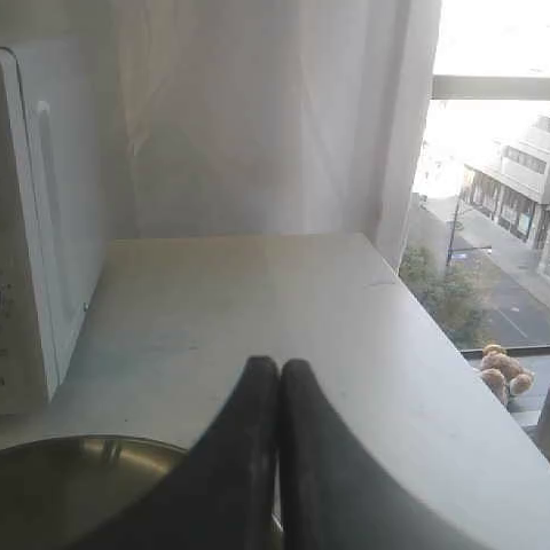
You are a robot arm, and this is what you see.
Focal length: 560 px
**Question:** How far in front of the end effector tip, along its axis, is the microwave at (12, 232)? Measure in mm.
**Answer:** ~229 millimetres

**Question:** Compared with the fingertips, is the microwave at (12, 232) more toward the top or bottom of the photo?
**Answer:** top

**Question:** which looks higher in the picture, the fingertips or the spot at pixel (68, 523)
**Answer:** the fingertips

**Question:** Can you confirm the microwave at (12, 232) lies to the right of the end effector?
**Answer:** no

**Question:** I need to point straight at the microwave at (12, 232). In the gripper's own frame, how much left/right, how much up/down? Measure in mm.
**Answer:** 159 millimetres left and 38 millimetres down

